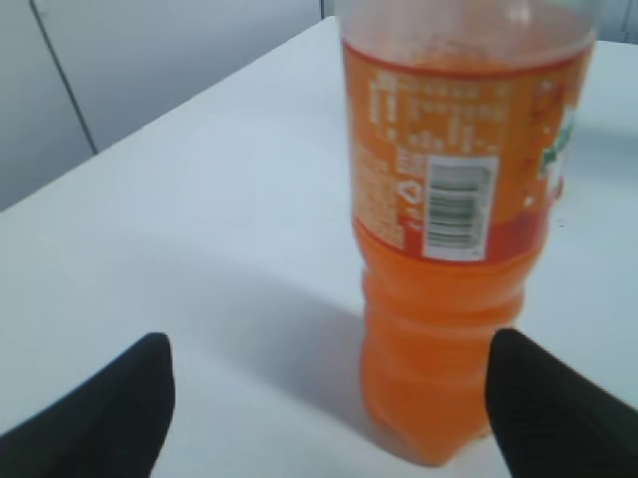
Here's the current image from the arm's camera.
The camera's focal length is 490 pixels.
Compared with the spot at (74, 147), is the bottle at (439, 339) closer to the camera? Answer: yes
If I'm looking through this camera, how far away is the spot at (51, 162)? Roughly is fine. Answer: 489 mm
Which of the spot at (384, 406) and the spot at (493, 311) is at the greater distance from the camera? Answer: the spot at (384, 406)
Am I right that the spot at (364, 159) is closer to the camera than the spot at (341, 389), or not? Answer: yes
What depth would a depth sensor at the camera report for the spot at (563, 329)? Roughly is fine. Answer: 259 mm
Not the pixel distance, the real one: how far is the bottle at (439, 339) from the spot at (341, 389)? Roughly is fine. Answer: 101 mm
